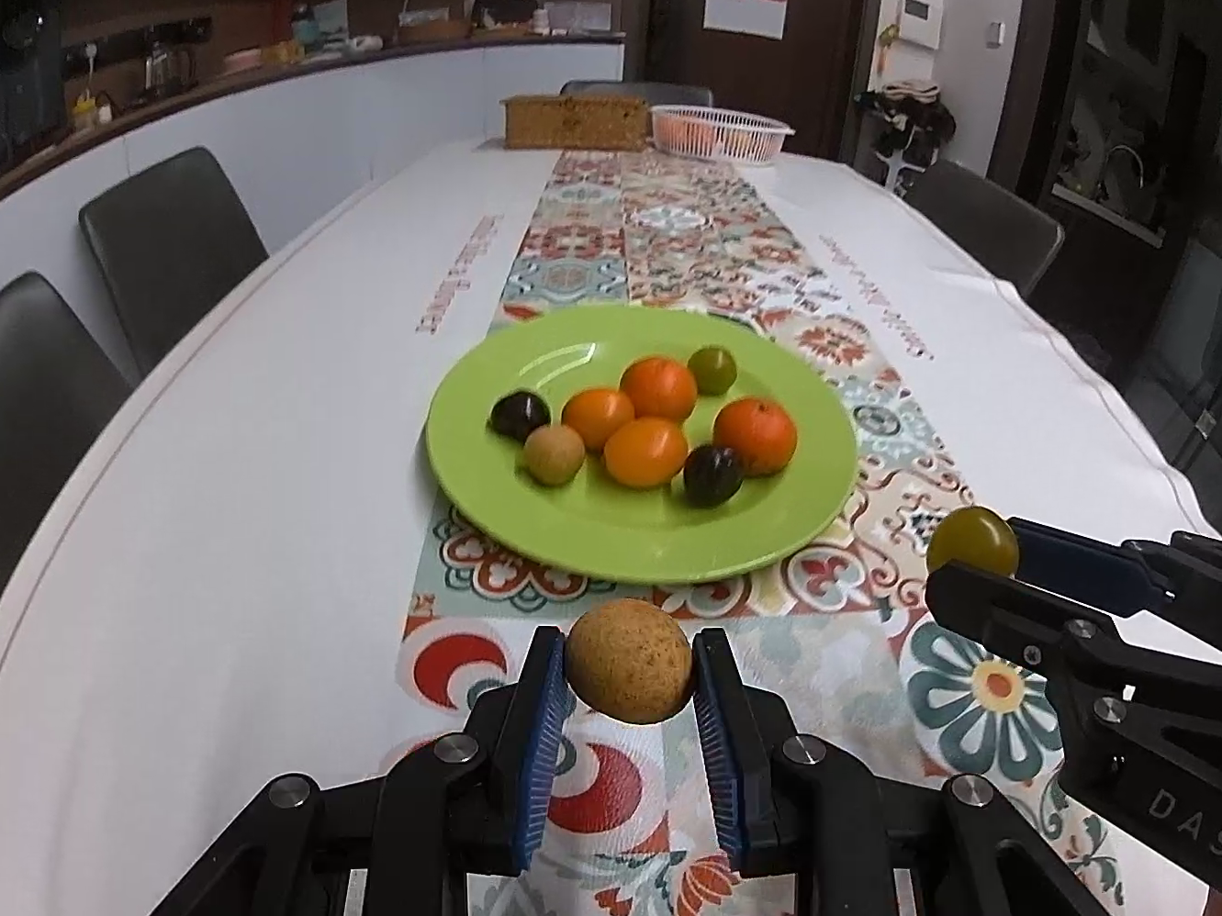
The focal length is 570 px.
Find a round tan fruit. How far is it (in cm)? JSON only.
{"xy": [628, 658], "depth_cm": 10.7}
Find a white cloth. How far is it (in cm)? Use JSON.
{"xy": [203, 520], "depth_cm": 23.6}
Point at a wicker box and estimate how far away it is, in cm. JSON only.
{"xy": [576, 119], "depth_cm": 81.6}
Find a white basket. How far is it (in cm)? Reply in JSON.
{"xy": [721, 133], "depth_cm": 78.0}
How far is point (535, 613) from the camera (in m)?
0.217
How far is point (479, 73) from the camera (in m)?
1.421
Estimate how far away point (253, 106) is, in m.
0.857
